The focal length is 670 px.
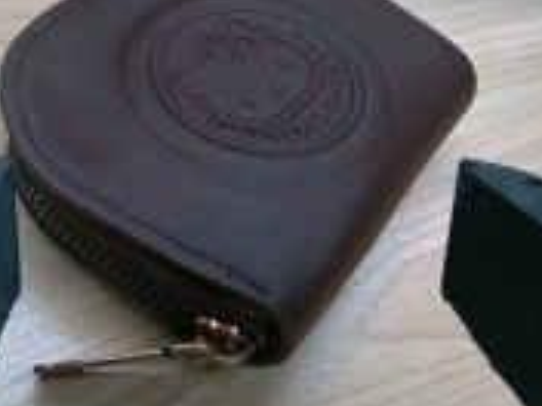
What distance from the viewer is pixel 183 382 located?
0.431ft

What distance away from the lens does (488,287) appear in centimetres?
9.7

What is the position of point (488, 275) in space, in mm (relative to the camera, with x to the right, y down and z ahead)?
(29, 10, 96)

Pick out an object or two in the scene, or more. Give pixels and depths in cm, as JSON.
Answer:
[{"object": "brown zip pouch", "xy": [232, 124], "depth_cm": 14.0}]

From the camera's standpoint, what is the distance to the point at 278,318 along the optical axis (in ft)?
0.396

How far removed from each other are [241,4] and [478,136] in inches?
3.25

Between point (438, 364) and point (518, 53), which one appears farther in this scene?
point (518, 53)

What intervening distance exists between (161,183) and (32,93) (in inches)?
1.28

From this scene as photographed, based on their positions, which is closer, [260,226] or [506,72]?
[260,226]

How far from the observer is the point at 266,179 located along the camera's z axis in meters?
0.134

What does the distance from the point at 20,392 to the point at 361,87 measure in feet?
0.324

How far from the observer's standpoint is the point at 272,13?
0.165 metres

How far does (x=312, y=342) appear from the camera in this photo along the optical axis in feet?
0.479

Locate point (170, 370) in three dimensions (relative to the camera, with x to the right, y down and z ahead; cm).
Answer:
(-2.0, 3.3, 13.2)

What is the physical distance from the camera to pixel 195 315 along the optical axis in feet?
0.411

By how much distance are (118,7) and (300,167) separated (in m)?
0.057

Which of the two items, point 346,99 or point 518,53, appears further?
point 518,53

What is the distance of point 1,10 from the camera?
0.581 feet
